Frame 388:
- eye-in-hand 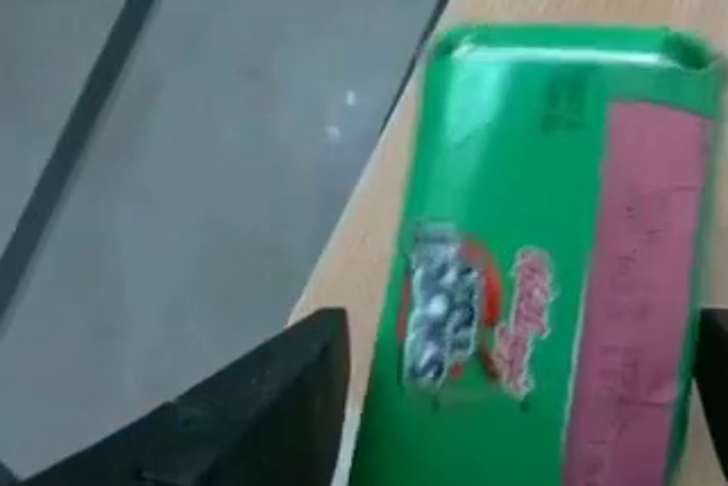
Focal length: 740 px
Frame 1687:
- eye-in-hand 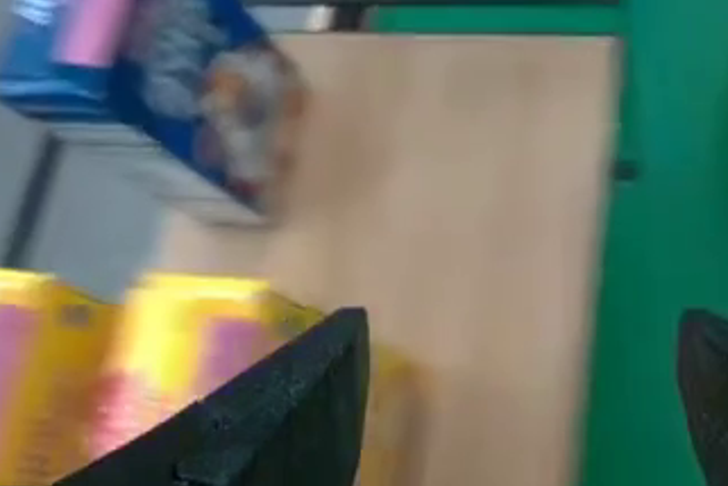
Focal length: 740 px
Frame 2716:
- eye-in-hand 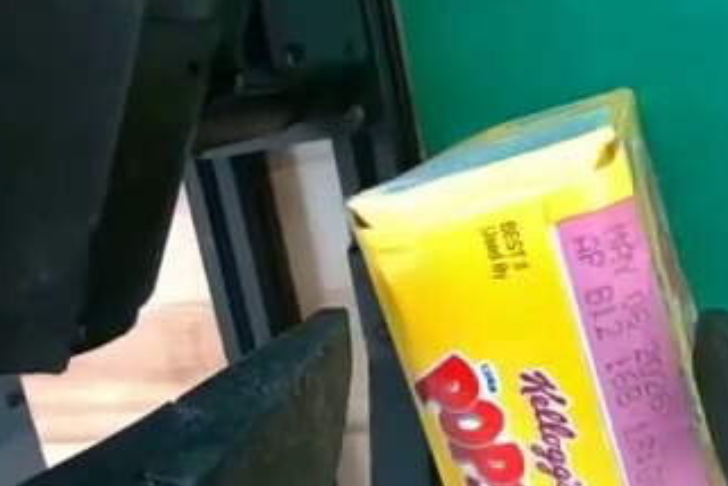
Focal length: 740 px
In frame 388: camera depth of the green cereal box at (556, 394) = 0.087 m
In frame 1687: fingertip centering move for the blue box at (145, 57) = 0.109 m left, 0.022 m up
